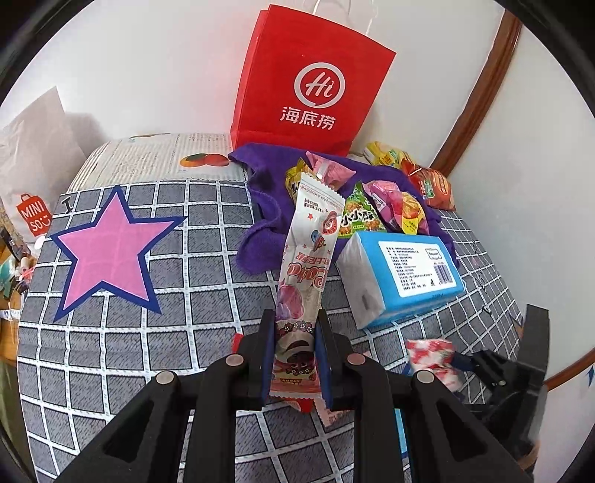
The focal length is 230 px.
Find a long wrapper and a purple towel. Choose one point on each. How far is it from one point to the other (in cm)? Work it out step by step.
Long wrapper: at (310, 260), depth: about 11.1 cm
Purple towel: at (260, 237), depth: about 21.7 cm
Gap across the image: about 4.5 cm
Depth gap = 21.7 - 11.1 = 10.6 cm
Total distance = sqrt(gap across the image^2 + depth gap^2) = sqrt(4.5^2 + 10.6^2) = 11.5 cm
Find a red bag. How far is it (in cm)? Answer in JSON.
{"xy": [312, 81], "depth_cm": 27.6}
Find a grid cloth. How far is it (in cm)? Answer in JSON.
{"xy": [123, 352], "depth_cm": 14.0}
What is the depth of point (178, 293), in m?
0.19
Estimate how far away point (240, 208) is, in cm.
27.9
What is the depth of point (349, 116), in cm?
34.4
